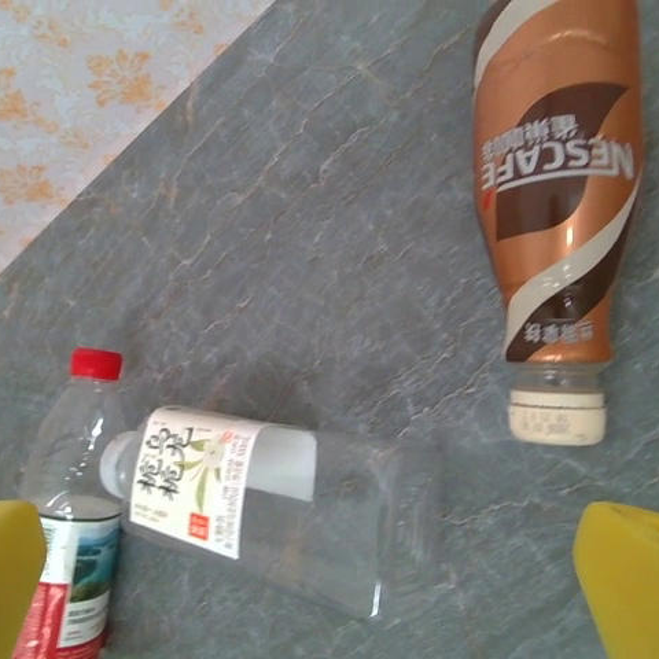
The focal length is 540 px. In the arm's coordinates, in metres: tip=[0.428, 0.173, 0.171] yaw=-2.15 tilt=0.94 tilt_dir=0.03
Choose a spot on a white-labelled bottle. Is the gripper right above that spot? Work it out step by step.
White-labelled bottle: pixel (65, 623)
Where the gripper would land: (548, 498)
Gap right in the picture: about -0.259 m
Gap up in the picture: about -0.074 m
Picture right, in the arm's axes = (cos(yaw), sin(yaw)) = (cos(-2.15), sin(-2.15)) = (-0.547, -0.837)
Picture up, in the arm's axes = (-sin(yaw), cos(yaw)) = (0.837, -0.547)
Move = gap right * picture right + gap up * picture up = -0.259 * (-0.547, -0.837) + (-0.074) * (0.837, -0.547) = (0.080, 0.257) m
New position = tip + move = (0.428, 0.173) + (0.080, 0.257) = (0.508, 0.430) m
Length of the move = sqrt(0.080^2 + 0.257^2) = 0.269 m
Lined up (within 0.02 m)? 0.269 >= 0.02, so no
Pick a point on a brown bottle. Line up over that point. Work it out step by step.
Brown bottle: pixel (556, 69)
Where the gripper would land: (548, 498)
Gap right in the picture: about 0.036 m
Gap up in the picture: about 0.139 m
Picture right, in the arm's axes = (cos(yaw), sin(yaw)) = (cos(-2.15), sin(-2.15)) = (-0.547, -0.837)
Picture up, in the arm's axes = (-sin(yaw), cos(yaw)) = (0.837, -0.547)
Move = gap right * picture right + gap up * picture up = 0.036 * (-0.547, -0.837) + 0.139 * (0.837, -0.547) = (0.097, -0.106) m
New position = tip + move = (0.428, 0.173) + (0.097, -0.106) = (0.525, 0.067) m
Length of the move = sqrt(0.097^2 + (-0.106)^2) = 0.144 m
Lined up before the move (within 0.02 m)? 0.144 >= 0.02, so no
